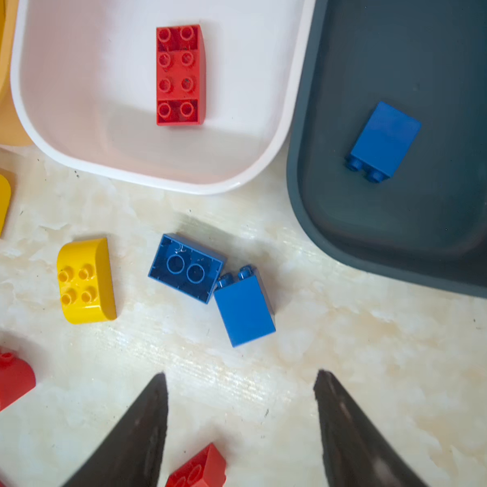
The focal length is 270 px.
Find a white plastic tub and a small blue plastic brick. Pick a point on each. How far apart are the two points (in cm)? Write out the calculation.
White plastic tub: at (85, 48), depth ≈ 19.7 cm
Small blue plastic brick: at (388, 136), depth ≈ 18.2 cm
Offset in the image plane ≈ 22.1 cm
Depth offset = 19.7 - 18.2 = 1.5 cm
Straight-line distance = sqrt(offset in the image plane^2 + depth offset^2) = sqrt(22.1^2 + 1.5^2) = 22.2 cm
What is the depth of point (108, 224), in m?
0.224
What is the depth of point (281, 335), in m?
0.214
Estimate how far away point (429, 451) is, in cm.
20.6
